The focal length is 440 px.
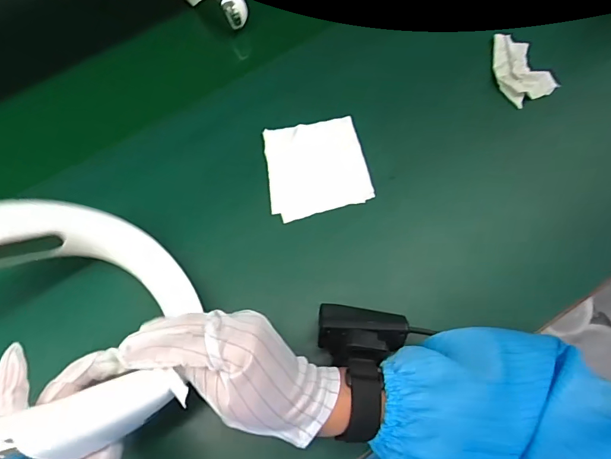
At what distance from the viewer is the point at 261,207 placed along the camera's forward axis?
1.423ft

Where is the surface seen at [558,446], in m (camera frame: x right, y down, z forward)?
(0.160, 0.138, 0.285)

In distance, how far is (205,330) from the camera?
0.937ft

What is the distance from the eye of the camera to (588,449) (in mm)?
277

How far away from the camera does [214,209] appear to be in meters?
0.424

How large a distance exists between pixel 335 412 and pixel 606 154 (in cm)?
35.8

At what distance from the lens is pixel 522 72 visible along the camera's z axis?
48.1 centimetres

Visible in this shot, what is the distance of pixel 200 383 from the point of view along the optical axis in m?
0.293

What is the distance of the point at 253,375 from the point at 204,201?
20.1 centimetres

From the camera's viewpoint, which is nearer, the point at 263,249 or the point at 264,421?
the point at 264,421

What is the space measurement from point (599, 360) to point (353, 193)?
0.829 meters

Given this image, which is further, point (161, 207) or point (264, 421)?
point (161, 207)

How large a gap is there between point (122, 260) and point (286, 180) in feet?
0.574

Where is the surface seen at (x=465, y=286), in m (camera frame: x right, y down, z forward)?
(0.148, 0.053, 0.414)

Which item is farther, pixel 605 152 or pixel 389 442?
pixel 605 152

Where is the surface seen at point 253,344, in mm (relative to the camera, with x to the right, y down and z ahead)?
(-34, 74, 279)

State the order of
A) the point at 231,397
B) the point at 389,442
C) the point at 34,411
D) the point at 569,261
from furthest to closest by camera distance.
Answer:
the point at 569,261
the point at 389,442
the point at 231,397
the point at 34,411

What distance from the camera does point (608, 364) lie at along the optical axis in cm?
94.0

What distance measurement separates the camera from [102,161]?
45.0cm

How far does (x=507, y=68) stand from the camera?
48.0 cm

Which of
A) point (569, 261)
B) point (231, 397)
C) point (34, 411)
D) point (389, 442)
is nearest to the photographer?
point (34, 411)

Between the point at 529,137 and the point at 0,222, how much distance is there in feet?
1.619

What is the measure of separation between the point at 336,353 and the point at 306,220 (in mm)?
137
